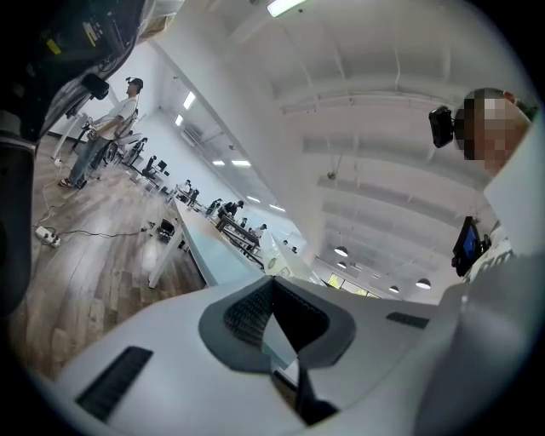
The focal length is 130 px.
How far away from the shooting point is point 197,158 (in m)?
5.244

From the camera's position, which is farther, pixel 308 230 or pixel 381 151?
pixel 308 230

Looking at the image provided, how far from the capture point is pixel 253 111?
178.2cm

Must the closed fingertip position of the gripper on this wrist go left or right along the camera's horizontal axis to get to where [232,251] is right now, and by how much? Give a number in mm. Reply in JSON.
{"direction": "left", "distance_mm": 407}

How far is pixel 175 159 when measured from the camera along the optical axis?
4.591 metres

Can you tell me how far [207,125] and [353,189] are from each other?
17.240 ft

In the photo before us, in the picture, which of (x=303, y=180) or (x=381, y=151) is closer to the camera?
(x=381, y=151)

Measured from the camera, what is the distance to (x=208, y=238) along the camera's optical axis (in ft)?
3.436

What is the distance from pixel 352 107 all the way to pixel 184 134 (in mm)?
6145

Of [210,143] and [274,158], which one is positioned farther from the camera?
[210,143]

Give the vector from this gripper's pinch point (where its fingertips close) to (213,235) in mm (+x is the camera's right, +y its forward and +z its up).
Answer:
(-645, 1214, -170)

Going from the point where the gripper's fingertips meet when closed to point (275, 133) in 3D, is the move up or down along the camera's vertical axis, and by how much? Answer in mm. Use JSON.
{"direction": "up", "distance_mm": 1629}

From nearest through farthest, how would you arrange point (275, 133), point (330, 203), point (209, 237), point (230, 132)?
point (209, 237)
point (230, 132)
point (275, 133)
point (330, 203)

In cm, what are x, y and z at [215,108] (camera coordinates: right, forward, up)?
(-79.3, 140.9, 149.0)

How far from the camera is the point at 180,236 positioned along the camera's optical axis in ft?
2.935

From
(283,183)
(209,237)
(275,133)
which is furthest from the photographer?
(283,183)

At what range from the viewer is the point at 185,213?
4.158ft

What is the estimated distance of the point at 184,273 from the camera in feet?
4.569

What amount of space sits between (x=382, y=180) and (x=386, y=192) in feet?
1.200

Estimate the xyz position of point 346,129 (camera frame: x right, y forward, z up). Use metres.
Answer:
(1.376, 1.938, 1.581)

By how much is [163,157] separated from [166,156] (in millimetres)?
152

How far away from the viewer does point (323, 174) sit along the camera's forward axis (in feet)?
11.238

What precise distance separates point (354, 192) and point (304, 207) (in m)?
1.508

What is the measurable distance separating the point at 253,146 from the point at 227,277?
208.6cm

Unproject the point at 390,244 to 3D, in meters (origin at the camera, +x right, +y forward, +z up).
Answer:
(4.096, 3.467, -1.033)

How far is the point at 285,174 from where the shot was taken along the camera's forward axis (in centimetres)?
283.3

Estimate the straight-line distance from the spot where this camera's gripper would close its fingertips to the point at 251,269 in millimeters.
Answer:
1069
